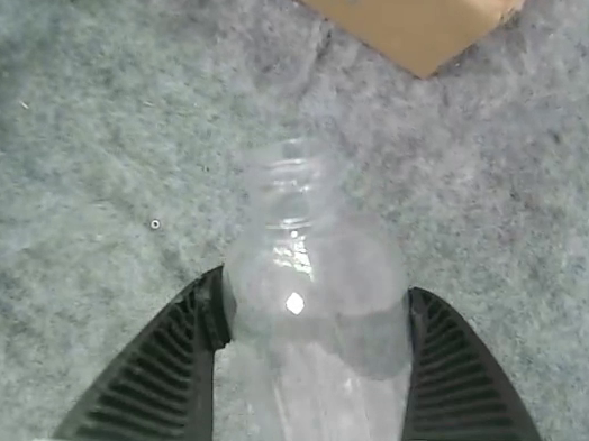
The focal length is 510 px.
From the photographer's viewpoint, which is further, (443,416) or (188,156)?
(188,156)

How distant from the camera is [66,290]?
164 mm

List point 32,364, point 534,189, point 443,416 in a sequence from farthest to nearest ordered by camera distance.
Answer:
point 534,189 → point 32,364 → point 443,416

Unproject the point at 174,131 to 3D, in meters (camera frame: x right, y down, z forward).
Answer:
(-0.039, -0.029, 0.169)

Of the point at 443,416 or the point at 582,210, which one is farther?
the point at 582,210

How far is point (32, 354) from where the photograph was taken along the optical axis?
6.38 inches

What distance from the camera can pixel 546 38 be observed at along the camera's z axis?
18.5cm

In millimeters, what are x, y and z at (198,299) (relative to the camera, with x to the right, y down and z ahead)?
(-23, 19, 123)

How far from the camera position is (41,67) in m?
0.166

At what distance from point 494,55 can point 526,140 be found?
3.4cm

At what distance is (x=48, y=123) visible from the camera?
0.542 ft

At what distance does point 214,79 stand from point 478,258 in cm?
11.2

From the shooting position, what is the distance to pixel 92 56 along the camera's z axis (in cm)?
16.7

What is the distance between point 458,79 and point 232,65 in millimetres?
80

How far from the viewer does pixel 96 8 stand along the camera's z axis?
6.62 inches

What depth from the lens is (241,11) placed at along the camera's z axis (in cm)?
17.2

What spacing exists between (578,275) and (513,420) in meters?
0.122
